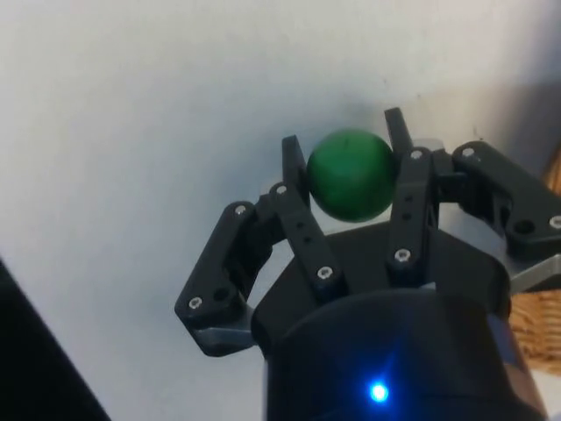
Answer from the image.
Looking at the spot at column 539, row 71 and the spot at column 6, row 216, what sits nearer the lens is the spot at column 539, row 71.
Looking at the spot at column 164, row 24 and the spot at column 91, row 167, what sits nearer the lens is the spot at column 164, row 24.
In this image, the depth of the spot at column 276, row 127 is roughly 0.30 meters.
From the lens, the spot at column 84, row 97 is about 0.30 meters away.
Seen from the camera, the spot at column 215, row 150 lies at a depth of 0.31 meters.
